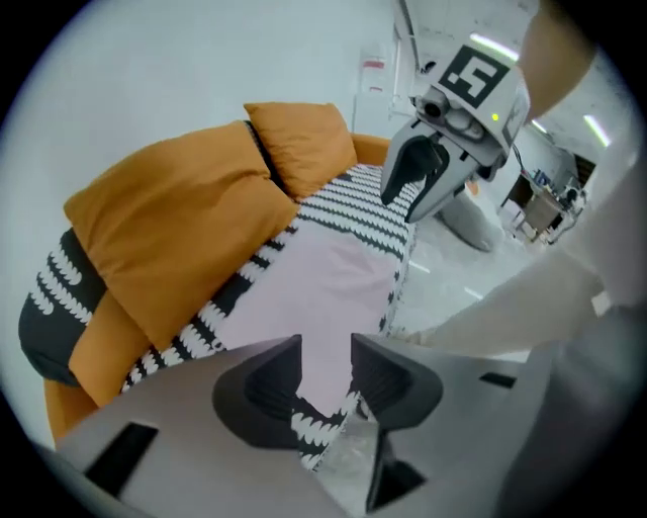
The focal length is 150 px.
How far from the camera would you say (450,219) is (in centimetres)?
101.6

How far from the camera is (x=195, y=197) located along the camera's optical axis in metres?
0.249

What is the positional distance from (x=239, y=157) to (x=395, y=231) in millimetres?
487

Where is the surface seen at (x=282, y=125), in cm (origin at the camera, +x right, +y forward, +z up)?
(-13.7, 40.7, 44.4)

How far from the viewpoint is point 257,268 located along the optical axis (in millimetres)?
352

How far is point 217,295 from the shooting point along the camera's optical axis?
1.003ft

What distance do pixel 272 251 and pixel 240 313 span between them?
17.1 centimetres

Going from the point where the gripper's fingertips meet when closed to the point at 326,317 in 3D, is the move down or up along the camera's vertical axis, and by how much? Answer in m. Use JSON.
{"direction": "down", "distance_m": 0.059}

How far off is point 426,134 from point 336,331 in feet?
1.082

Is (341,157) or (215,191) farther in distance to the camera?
(341,157)

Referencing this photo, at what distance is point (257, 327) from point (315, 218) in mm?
348

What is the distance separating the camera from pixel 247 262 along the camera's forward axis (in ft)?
1.205

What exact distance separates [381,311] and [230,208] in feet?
1.311

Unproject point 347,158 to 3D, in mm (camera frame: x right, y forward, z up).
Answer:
(113, 654, 482)

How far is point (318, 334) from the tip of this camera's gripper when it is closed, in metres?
0.174

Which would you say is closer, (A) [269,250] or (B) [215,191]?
(B) [215,191]

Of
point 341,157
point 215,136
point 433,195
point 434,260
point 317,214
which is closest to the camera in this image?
point 433,195

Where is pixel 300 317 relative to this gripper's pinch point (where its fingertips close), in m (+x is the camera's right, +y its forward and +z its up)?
(-0.052, 0.170, -0.059)

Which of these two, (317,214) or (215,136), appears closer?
(215,136)

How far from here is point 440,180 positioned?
0.440 feet

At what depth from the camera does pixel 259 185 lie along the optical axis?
365 millimetres

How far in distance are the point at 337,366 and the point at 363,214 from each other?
1.414 ft

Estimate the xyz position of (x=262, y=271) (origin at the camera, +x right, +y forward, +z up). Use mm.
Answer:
(-145, 345, -31)

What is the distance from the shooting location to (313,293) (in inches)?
12.22

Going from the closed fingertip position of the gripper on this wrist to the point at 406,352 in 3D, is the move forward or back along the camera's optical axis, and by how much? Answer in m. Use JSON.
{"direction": "back", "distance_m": 0.044}

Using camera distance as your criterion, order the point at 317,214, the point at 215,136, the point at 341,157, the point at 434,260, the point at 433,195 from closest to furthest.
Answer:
the point at 433,195, the point at 215,136, the point at 317,214, the point at 341,157, the point at 434,260

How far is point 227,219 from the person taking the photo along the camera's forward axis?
1.011ft
